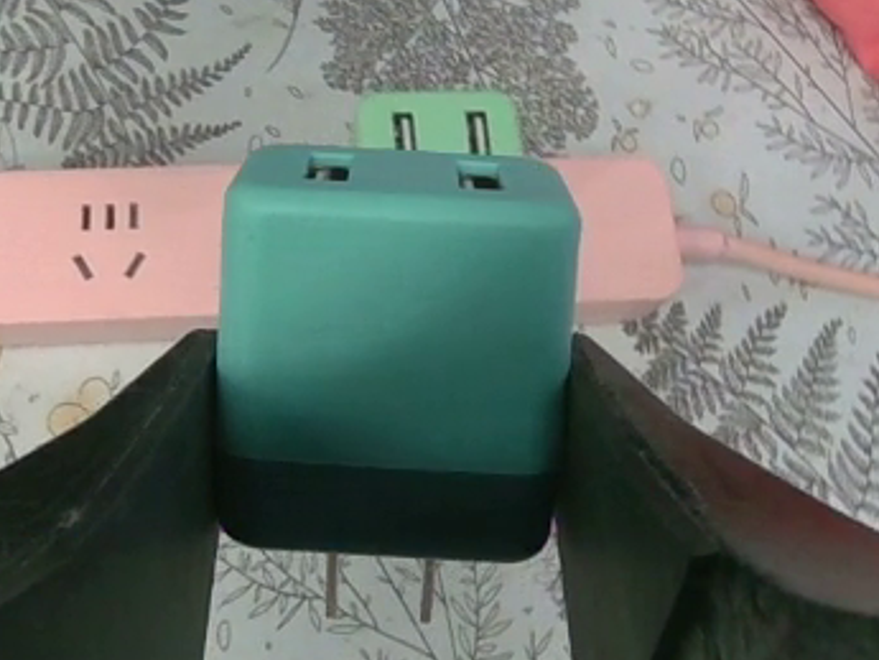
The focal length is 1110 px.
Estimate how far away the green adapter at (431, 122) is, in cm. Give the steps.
True span ≈ 4.0 cm
Edges: (355, 122), (518, 122)
Span in the image = 518 - 355 = 163 px
Depth = focal length × true span / span in the image = 1110 × 4.0 / 163 = 27.2 cm
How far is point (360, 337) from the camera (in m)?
0.123
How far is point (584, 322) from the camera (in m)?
0.325
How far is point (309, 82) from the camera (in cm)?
35.1
